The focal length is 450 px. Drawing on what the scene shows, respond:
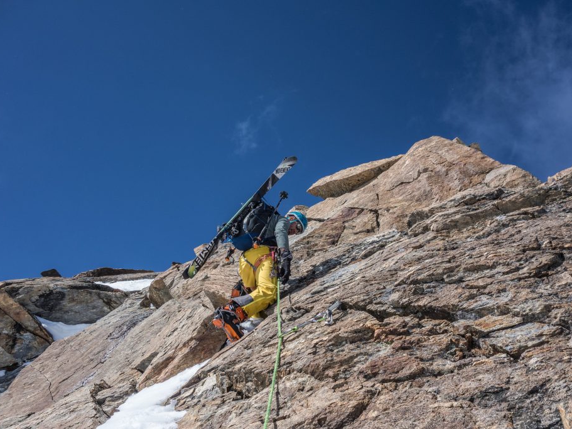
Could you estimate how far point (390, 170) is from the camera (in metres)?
14.2

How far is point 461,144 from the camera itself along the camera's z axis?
14.0m

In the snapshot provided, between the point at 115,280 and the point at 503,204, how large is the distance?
972 inches

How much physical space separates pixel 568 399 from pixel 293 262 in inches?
328

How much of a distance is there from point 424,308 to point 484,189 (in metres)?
4.55

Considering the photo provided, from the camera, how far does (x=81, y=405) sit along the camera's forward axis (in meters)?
10.3

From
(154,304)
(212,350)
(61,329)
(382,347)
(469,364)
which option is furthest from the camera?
(61,329)

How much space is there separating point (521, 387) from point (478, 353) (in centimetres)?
74

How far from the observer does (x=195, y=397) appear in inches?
303

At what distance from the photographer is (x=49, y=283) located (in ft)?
74.4

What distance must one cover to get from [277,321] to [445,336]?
3.40 meters

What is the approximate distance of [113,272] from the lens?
3148 cm

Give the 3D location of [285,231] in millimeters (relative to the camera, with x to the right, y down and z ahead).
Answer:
(-13, 401, 10729)

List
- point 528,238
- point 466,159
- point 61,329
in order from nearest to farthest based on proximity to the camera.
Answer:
point 528,238 → point 466,159 → point 61,329

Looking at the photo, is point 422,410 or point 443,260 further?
point 443,260

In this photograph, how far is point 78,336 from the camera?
661 inches

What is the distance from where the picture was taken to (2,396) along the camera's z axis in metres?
14.7

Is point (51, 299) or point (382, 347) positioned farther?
point (51, 299)

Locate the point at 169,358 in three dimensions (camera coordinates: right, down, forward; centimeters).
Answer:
(-260, 322, 1020)

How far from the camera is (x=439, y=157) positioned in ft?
42.0

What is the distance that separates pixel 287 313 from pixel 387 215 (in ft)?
15.7

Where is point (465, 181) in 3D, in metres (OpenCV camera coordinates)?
(4.44, -0.81, 11.17)

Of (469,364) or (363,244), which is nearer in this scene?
(469,364)
